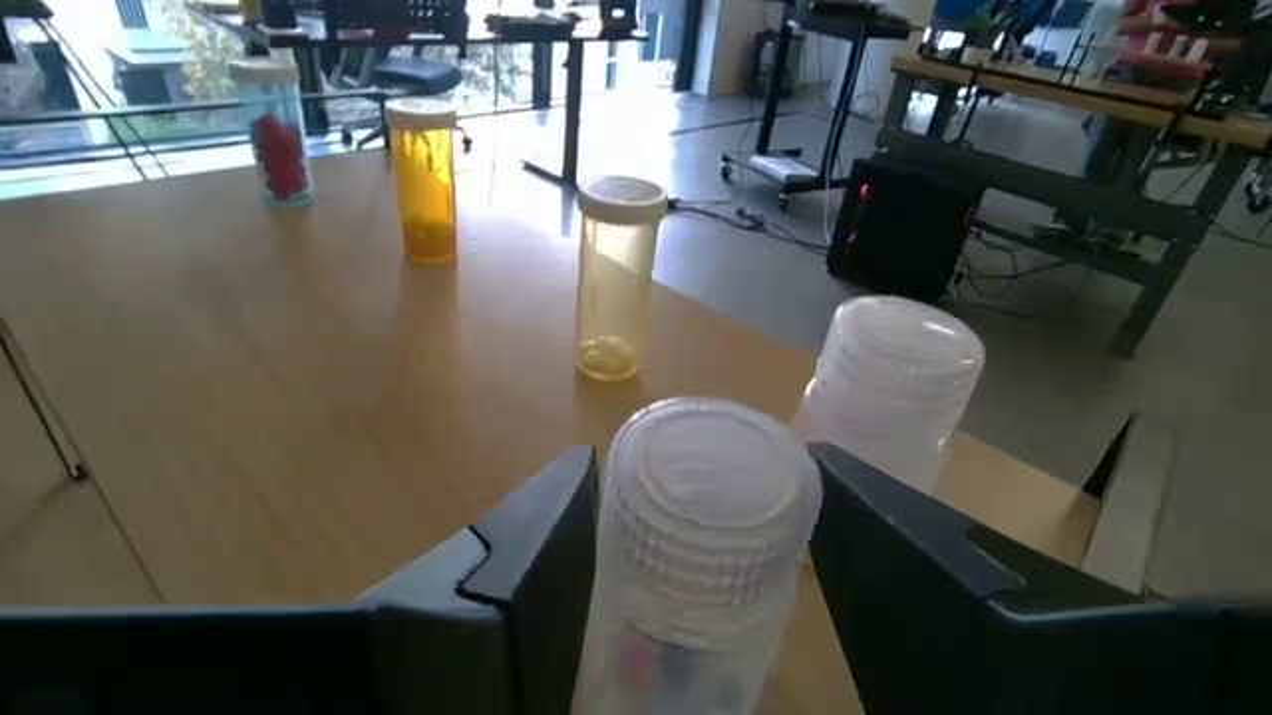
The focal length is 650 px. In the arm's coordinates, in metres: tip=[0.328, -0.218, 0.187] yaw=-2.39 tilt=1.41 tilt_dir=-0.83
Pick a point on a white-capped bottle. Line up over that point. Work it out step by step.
White-capped bottle: at (700, 521)
Where the gripper would land: (711, 467)
Error right in the image ~ -0.005 m
Error up in the image ~ -0.021 m
Image right, in the arm's axes = (cos(yaw), sin(yaw)) = (cos(-2.39), sin(-2.39)) = (-0.731, -0.683)
Image up, in the arm's axes = (-sin(yaw), cos(yaw)) = (0.683, -0.731)
Move = error right * image right + error up * image up = -0.005 * (-0.731, -0.683) + (-0.021) * (0.683, -0.731) = (-0.011, 0.019) m
New position = tip + move = (0.328, -0.218) + (-0.011, 0.019) = (0.317, -0.199) m
Length of the move = sqrt((-0.011)**2 + 0.019**2) = 0.022 m
Already lined up (within 0.02 m)? 0.022 >= 0.02, so no
